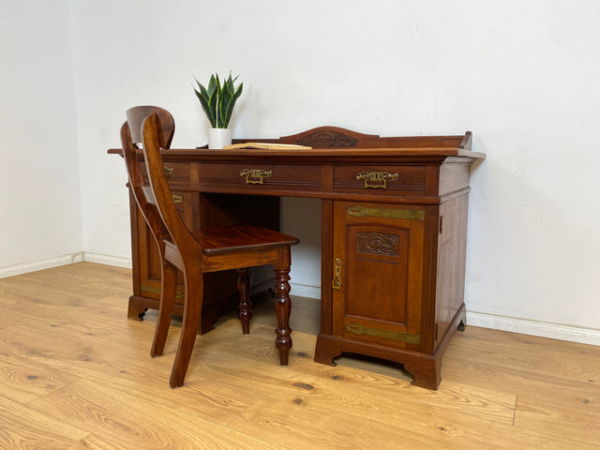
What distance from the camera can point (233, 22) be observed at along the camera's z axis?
8.23 feet

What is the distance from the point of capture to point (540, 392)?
1495mm

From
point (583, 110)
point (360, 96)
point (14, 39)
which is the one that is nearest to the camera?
point (583, 110)

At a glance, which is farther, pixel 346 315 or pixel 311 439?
pixel 346 315

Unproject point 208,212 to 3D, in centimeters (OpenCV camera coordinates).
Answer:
(-39, -5, 199)

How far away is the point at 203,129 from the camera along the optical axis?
2695 mm

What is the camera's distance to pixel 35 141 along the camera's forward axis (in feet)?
9.80

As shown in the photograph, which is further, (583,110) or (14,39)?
(14,39)

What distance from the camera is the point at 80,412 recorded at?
4.51 feet

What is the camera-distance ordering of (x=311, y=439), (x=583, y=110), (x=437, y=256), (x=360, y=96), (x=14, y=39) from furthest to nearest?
(x=14, y=39)
(x=360, y=96)
(x=583, y=110)
(x=437, y=256)
(x=311, y=439)

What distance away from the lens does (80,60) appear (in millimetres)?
3146

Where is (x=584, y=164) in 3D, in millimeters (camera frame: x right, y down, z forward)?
(1123, -239, 1841)

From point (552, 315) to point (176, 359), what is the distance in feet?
5.02

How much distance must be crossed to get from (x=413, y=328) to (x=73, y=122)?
2.76 metres

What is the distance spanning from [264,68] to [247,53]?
0.14 meters

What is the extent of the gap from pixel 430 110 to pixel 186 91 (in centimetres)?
144

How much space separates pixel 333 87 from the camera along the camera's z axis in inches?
89.6

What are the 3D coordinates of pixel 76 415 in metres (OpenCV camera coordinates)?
(-0.65, 0.55, 1.35)

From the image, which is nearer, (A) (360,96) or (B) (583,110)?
(B) (583,110)

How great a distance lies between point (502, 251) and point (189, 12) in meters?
2.10

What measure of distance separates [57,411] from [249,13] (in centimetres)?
203

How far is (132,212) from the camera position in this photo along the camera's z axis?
2121mm

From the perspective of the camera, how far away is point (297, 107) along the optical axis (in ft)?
7.80
